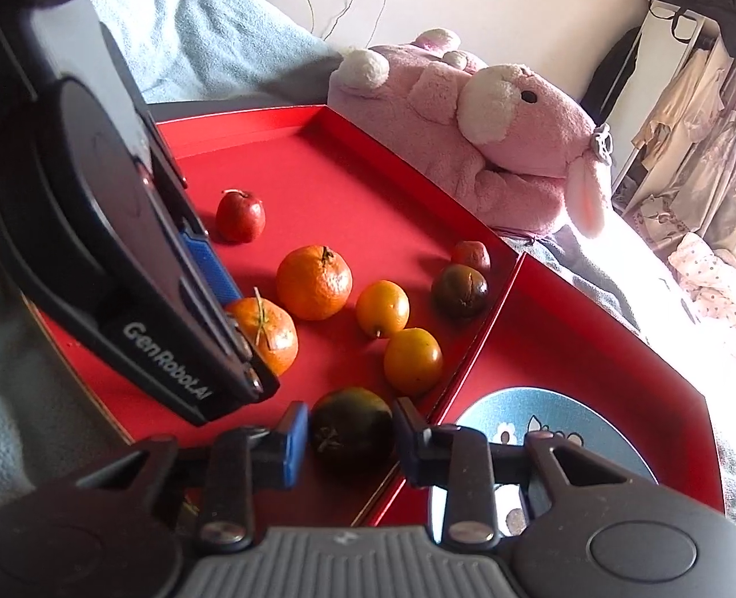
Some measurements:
- The spot at pixel (621, 250) farther than the spot at pixel (391, 79) by? A rough figure will do. Spell it out.
- four hundred eighty-two millimetres
- i need the depth for the spot at pixel (439, 97)
A rough figure will do. Spell it out.
- four hundred fifty-two millimetres
- Next, the distance between the spot at pixel (145, 450) and the spot at pixel (380, 11). A rough figure will do. Spell it out.
- two thousand one hundred thirty-four millimetres
- how far the spot at pixel (404, 174) from the spot at pixel (621, 250)
A rough figure will do. Spell it out.
- eight hundred forty millimetres
- Please report the distance between the lens and the spot at pixel (404, 174). A rough figure will do. Spell it out.
- three hundred eighty-three millimetres
